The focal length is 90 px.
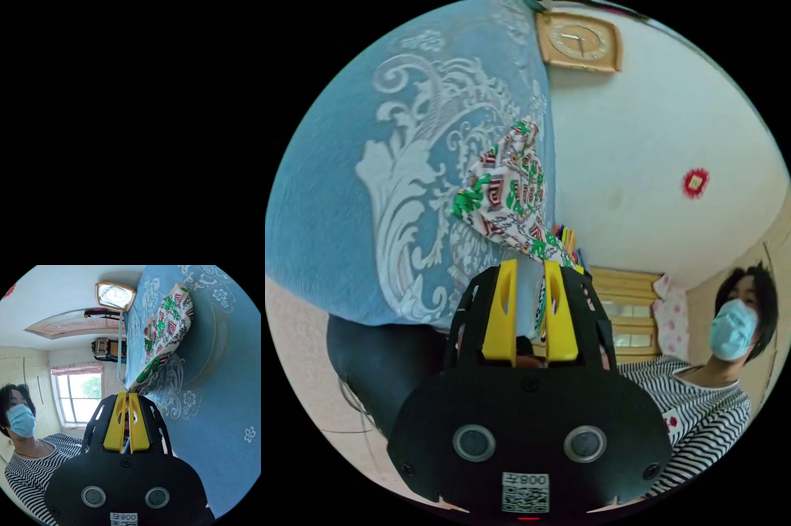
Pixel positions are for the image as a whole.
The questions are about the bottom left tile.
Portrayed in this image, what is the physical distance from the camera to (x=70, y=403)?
4375mm

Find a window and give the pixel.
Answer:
(78, 397)

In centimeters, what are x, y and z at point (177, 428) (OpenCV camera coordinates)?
(17.0, 11.6, 28.1)

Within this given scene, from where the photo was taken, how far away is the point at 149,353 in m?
0.449

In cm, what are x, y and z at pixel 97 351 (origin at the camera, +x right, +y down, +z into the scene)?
(-111.5, -150.0, 261.7)

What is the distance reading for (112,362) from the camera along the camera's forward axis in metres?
3.798

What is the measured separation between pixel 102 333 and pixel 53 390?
382.4 cm

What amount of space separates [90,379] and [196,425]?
4.581m

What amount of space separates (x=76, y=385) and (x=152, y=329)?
186.49 inches

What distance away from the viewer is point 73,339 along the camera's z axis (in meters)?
2.340

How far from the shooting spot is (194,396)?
0.215m

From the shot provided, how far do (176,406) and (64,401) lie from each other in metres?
5.639

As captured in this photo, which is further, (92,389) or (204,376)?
(92,389)

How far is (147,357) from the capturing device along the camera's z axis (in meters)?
0.478

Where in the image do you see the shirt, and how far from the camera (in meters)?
(168, 327), 0.275 meters

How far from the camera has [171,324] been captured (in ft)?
0.828

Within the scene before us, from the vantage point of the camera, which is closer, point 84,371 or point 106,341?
point 106,341

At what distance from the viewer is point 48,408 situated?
127.39 inches
